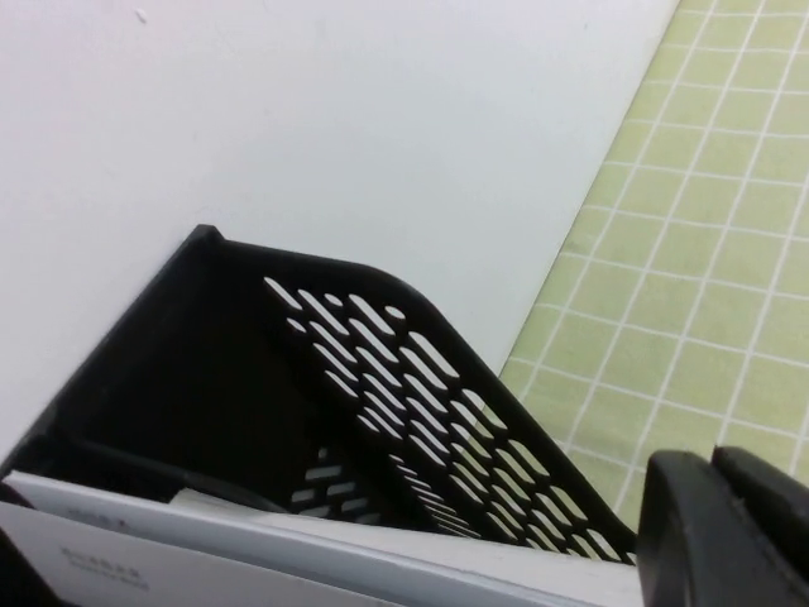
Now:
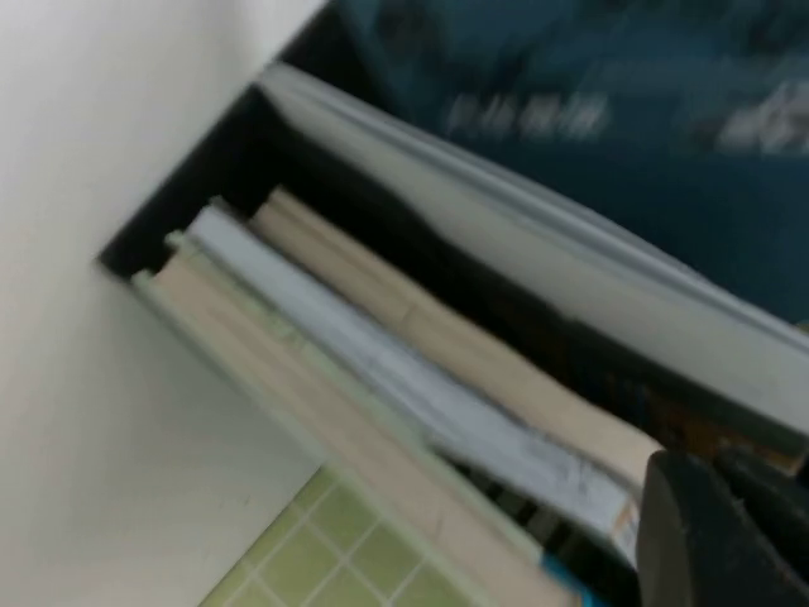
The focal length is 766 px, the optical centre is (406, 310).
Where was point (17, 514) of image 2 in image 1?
out of view
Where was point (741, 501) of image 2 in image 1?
on the gripper
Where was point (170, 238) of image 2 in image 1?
out of view
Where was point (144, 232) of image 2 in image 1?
out of view
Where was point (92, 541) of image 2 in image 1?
out of view
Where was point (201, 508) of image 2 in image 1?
out of view
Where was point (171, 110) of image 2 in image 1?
out of view
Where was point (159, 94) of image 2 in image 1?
out of view
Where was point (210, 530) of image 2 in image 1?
out of view
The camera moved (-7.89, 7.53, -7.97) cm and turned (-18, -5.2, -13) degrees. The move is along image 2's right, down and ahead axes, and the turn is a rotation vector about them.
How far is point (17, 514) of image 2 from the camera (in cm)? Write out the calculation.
Same point in image 1: out of view, so can't triangulate
Depth by eye ≈ 35.5 cm
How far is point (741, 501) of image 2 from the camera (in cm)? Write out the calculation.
Same point in image 1: it moves with the camera, so can't triangulate
Depth by eye ≈ 9.7 cm
